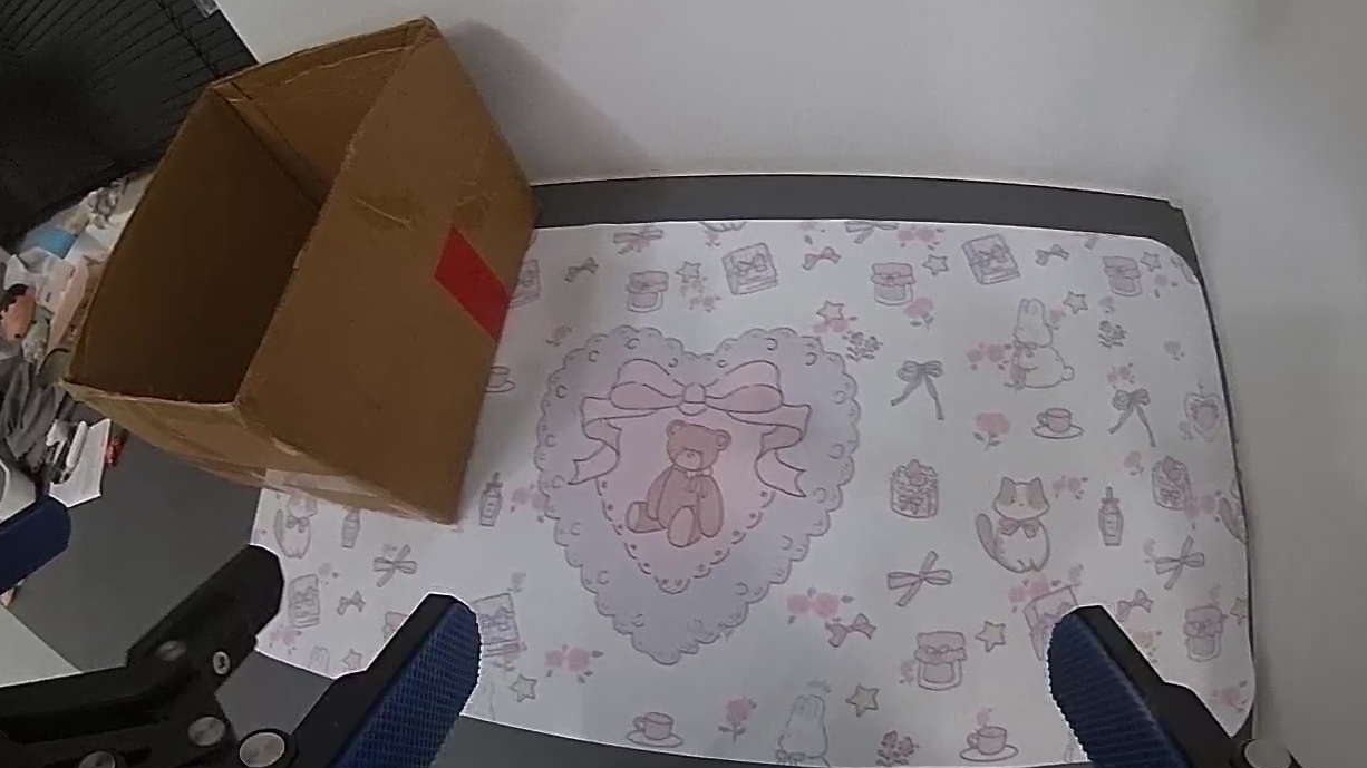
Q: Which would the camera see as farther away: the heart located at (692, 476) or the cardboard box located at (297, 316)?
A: Farther: the heart
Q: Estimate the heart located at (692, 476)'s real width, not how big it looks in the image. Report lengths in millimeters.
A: Just about 199 mm.
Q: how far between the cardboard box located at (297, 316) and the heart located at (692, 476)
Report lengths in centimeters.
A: I get 26.0 cm.
